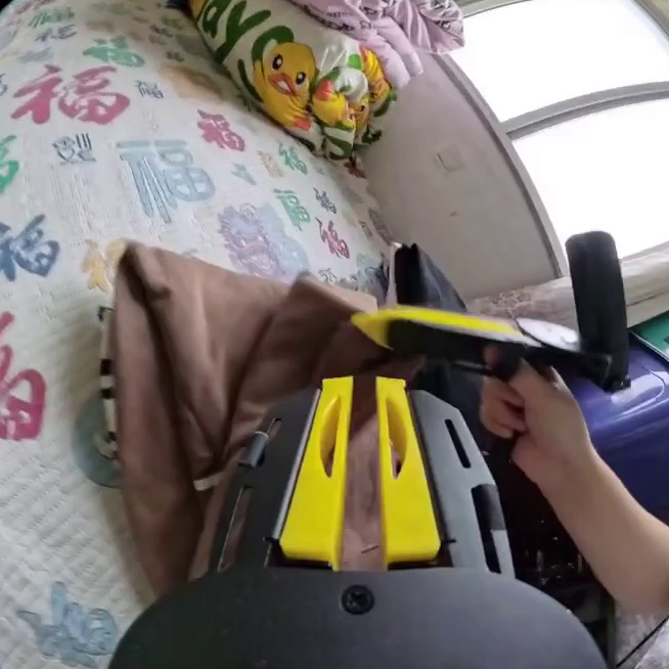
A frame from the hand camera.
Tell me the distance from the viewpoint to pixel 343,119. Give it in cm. I'd estimate 68.4 centimetres.
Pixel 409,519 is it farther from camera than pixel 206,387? Nope.
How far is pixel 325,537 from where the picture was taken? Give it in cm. I'd say 5.7 centimetres.
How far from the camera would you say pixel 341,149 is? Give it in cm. 82.7 centimetres from the camera.
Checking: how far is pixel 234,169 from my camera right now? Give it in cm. About 45.9 centimetres from the camera.
